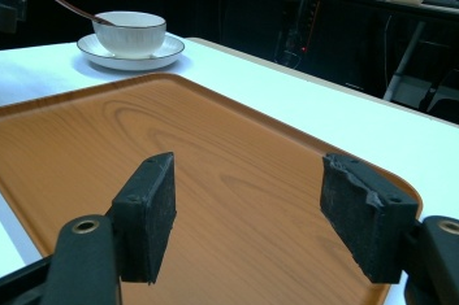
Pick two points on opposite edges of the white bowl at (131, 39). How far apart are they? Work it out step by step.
True size ~ 10.2 cm
Edge pixels: (96, 35), (164, 35)
Size in the image = 164 - 96 = 68 px
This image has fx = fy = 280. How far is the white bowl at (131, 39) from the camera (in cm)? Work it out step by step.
Depth = focal length * true size / size in the image = 280 * 10.2 / 68 = 42.0 cm
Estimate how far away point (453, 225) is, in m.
0.06
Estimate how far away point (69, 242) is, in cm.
6.2
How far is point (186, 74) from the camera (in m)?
0.47
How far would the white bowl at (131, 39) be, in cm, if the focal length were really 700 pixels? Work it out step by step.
Depth = focal length * true size / size in the image = 700 * 10.2 / 68 = 105.0 cm
